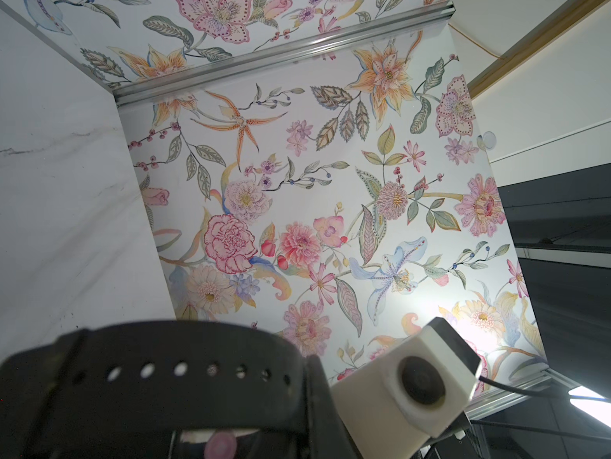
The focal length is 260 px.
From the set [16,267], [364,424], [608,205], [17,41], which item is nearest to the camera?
[364,424]

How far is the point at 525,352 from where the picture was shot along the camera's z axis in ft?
2.466

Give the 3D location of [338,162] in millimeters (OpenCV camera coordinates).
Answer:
(92, -176, 730)

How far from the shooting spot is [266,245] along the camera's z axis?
0.711 meters

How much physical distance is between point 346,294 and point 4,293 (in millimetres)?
625

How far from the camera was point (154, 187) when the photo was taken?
0.694m

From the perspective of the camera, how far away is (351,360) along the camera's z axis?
0.722m

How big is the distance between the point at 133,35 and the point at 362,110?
1.836 ft

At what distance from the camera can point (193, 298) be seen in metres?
0.695

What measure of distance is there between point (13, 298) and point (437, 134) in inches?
35.45

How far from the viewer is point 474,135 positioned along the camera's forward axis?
29.64 inches

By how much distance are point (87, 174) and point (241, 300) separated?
415mm

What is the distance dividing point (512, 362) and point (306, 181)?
30.29 inches

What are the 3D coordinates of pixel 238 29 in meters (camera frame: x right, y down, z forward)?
(-0.157, -0.442, 0.612)

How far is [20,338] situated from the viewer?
0.950 feet

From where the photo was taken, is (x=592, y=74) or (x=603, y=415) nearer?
(x=603, y=415)

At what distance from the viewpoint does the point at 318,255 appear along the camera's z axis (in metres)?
0.720

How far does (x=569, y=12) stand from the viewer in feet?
4.183

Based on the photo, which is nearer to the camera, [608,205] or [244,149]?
[244,149]

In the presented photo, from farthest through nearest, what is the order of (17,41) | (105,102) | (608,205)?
(608,205)
(105,102)
(17,41)

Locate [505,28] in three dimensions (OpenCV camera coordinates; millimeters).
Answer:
(1258, -1178, 1585)

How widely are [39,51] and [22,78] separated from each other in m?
0.081

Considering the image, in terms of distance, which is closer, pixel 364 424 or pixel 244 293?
pixel 364 424
